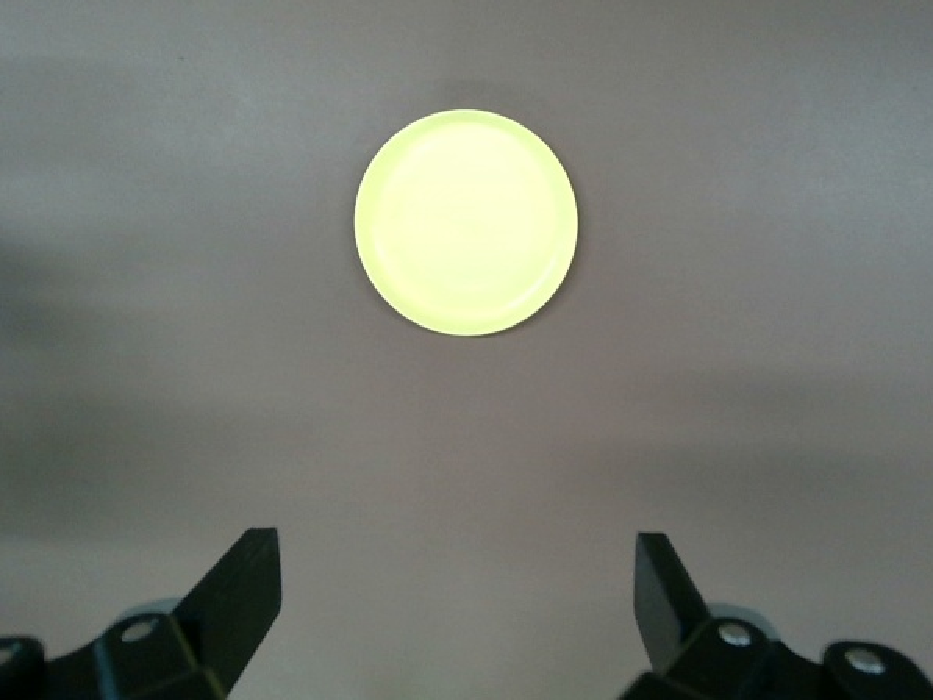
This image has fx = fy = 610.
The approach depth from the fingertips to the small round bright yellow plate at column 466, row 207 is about 0.364 meters.
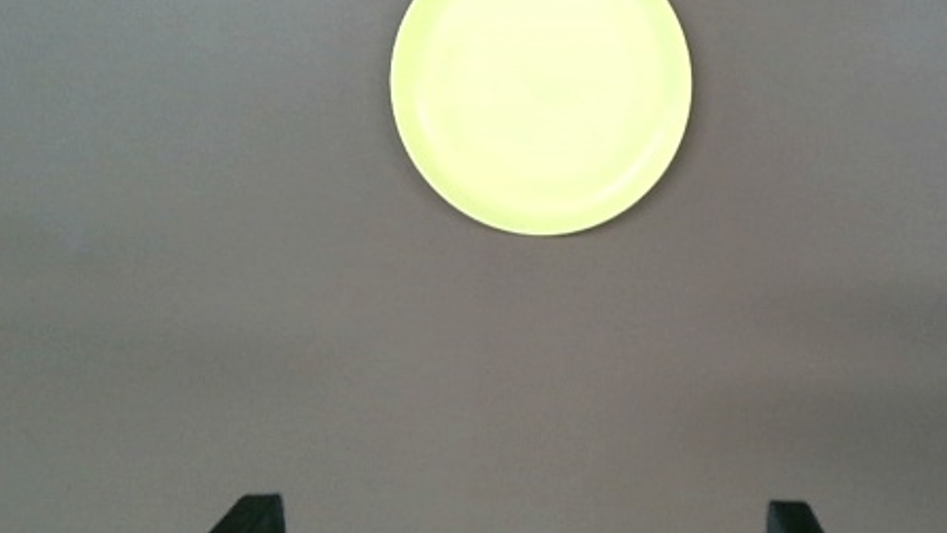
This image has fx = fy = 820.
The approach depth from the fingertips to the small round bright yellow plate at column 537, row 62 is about 0.366 meters.
